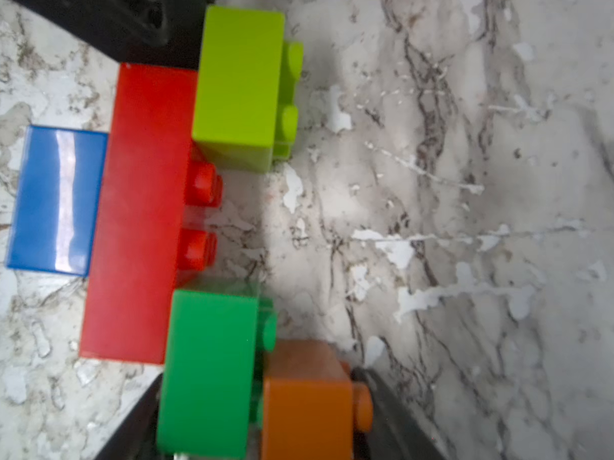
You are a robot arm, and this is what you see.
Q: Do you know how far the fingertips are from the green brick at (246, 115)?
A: 2.8 inches
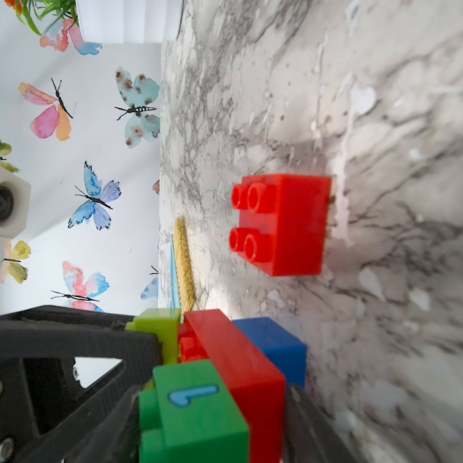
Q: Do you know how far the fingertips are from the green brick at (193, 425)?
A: 1.4 inches
